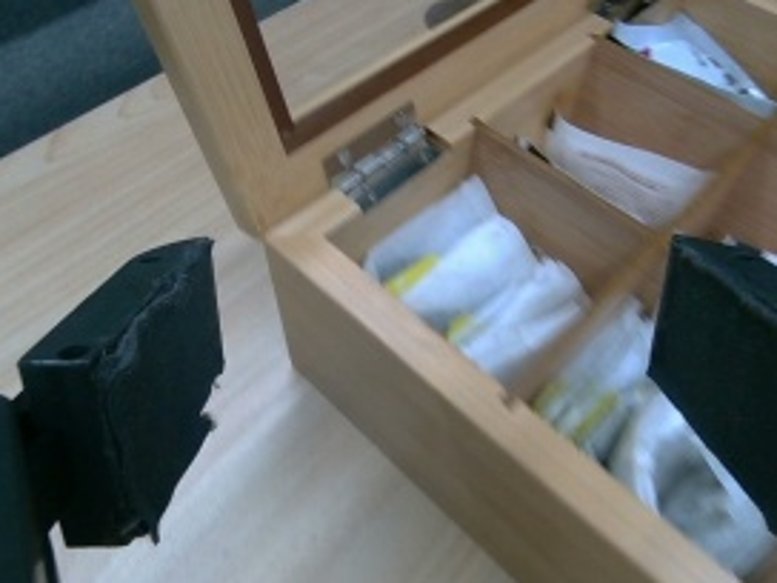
Q1. Image-space vertical direction needed to move the lid onto the hinge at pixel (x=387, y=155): up or down?
1: down
2: up
A1. 1: down

Q2. Relative to the camera, is the hinge closer or farther than the lid?
1: farther
2: closer
A2. 2: closer

Q3. Is the hinge under 4 cm wide?
1: Yes
2: No
A3. 1: Yes

